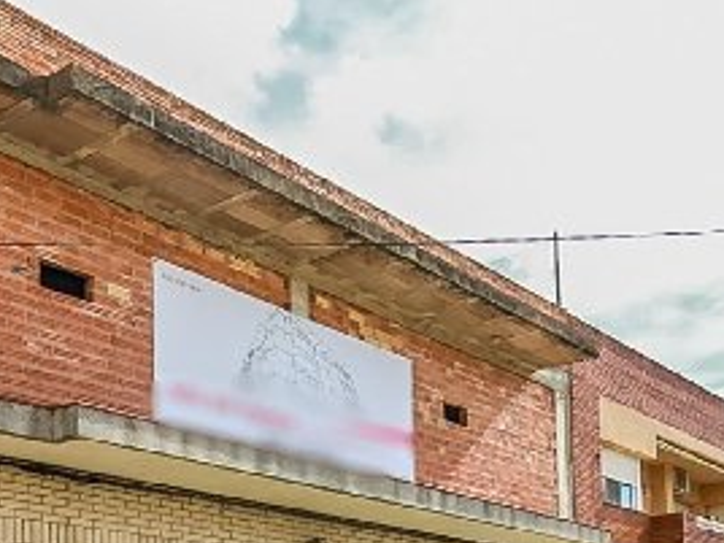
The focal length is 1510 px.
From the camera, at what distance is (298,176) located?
1670 centimetres

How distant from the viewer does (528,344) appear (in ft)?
66.3

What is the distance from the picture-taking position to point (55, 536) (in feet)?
41.1

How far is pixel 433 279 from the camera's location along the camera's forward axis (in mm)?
17329

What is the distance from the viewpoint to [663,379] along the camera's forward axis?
2613 cm

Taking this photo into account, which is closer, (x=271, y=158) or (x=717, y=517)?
(x=271, y=158)

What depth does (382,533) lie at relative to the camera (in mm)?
16994

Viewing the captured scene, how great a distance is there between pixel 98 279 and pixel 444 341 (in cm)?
663

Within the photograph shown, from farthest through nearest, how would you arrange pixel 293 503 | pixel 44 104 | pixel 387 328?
1. pixel 387 328
2. pixel 293 503
3. pixel 44 104

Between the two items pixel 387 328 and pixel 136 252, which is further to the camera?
pixel 387 328

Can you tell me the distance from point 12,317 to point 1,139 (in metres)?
1.48

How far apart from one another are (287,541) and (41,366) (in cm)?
382

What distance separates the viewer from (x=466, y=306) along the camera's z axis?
719 inches

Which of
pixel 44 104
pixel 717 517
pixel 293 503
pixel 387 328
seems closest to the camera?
pixel 44 104

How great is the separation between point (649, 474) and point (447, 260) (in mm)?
9698

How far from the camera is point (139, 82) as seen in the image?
48.2 ft

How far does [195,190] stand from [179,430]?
8.36ft

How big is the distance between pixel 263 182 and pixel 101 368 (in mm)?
2399

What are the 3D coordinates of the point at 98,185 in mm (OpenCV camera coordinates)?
(-2335, -757, 13625)

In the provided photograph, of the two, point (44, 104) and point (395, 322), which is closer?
point (44, 104)

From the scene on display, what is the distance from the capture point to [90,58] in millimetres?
14241

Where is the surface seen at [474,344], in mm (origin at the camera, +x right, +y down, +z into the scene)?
(1468, 956, 19609)

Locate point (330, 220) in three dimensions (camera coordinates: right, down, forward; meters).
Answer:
(-0.31, -0.51, 15.45)
